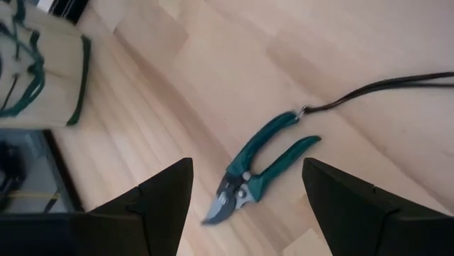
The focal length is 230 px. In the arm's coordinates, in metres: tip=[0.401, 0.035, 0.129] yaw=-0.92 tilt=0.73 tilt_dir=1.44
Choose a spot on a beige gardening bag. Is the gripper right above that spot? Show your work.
Beige gardening bag: at (42, 71)
Going straight down, the gripper lands at: (315, 165)
Offset right in the image ≈ -0.347 m
Offset up in the image ≈ 0.136 m
Image right, in the arm's axes = (cos(yaw), sin(yaw)) = (cos(-0.92), sin(-0.92)) = (0.606, -0.796)
Image up, in the arm's axes = (-sin(yaw), cos(yaw)) = (0.796, 0.606)
Move = offset right × image right + offset up × image up = -0.347 × (0.606, -0.796) + 0.136 × (0.796, 0.606) = (-0.102, 0.359) m
New position = tip + move = (0.401, 0.035) + (-0.102, 0.359) = (0.299, 0.394) m
Length of the move = √((-0.102)² + 0.359²) = 0.373 m
Lined up (within 0.02 m)? 0.373 ≥ 0.02, so no
